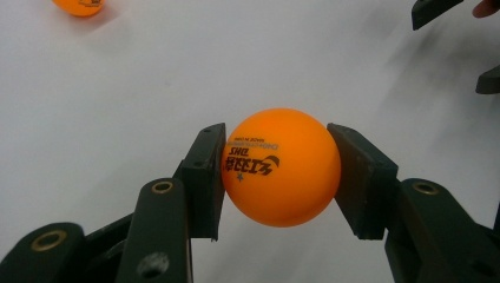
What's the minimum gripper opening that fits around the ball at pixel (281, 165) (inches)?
It measures about 1.6 inches.
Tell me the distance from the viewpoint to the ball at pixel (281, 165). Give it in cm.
Close to 8.0 centimetres.
